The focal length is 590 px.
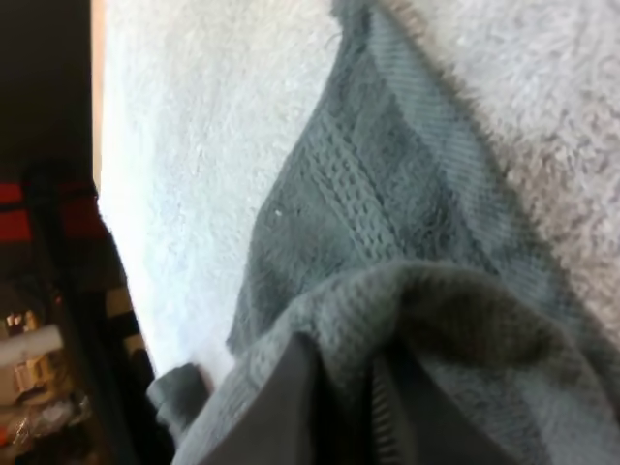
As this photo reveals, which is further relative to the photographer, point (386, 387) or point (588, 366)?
point (588, 366)

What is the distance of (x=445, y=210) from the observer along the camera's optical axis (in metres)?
0.157

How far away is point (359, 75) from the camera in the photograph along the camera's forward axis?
0.175m

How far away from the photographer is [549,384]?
13.6 cm

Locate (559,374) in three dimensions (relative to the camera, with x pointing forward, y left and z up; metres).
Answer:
(0.134, -0.054, -0.030)

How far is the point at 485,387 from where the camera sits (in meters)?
0.142

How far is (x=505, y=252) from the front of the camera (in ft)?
0.465

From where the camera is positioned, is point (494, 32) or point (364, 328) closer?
point (364, 328)

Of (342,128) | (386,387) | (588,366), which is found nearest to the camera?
(386,387)

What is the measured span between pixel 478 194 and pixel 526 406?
5.2 centimetres

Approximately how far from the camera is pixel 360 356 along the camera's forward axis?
0.309 feet

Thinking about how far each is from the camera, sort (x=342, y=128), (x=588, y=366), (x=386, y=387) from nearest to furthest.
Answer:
1. (x=386, y=387)
2. (x=588, y=366)
3. (x=342, y=128)

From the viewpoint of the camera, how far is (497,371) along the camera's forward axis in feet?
0.459

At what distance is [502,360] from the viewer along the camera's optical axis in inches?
5.41

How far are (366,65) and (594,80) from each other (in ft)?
0.239

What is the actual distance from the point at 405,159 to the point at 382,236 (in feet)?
0.087

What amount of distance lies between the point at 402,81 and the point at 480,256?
52 millimetres

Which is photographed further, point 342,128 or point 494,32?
point 342,128

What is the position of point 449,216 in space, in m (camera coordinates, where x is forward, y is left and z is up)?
(0.156, -0.035, 0.007)

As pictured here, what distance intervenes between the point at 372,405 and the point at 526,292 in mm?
62

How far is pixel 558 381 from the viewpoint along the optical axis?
0.134 meters

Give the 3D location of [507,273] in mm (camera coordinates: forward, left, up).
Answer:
(144, -46, -8)
